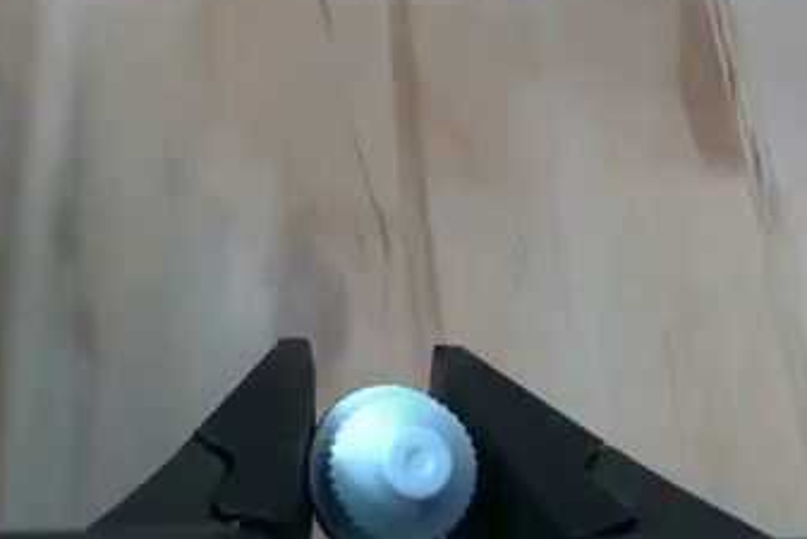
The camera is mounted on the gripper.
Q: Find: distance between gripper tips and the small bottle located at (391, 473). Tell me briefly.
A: Estimated at 3.3 cm.
